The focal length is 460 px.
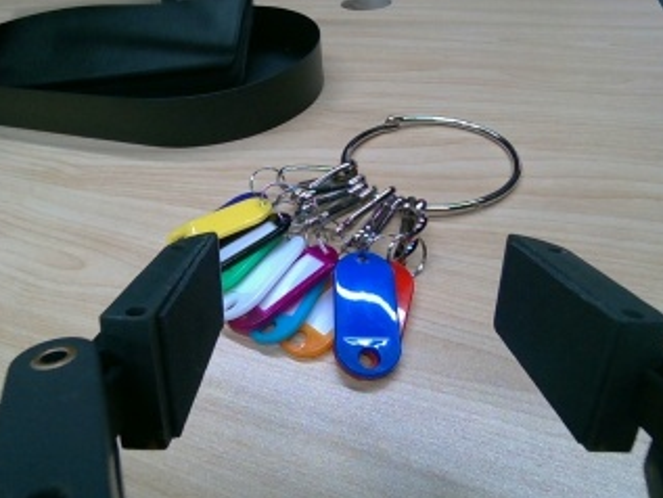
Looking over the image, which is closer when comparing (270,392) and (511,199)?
(270,392)

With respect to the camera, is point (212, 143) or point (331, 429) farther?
point (212, 143)

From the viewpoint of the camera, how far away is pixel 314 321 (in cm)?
15.7

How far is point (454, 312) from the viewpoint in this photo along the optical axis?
0.162m

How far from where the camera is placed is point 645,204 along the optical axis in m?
0.198

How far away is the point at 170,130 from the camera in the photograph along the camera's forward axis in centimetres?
25.5

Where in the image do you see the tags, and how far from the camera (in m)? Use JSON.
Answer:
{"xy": [300, 281], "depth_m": 0.163}

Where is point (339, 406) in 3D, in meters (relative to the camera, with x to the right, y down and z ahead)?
(0.003, 0.048, 0.139)

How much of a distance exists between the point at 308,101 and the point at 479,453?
0.735 feet

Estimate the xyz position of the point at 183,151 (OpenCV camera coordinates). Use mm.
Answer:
(-85, -56, 258)

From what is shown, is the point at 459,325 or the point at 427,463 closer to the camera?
the point at 427,463

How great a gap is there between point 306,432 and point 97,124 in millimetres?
229

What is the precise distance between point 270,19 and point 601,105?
0.237m

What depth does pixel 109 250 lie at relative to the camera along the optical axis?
20.1 centimetres

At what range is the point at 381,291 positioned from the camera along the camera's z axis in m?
0.156

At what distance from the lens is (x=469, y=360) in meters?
0.148

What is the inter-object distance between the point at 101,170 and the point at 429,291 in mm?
193

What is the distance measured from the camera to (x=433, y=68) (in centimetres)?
31.8
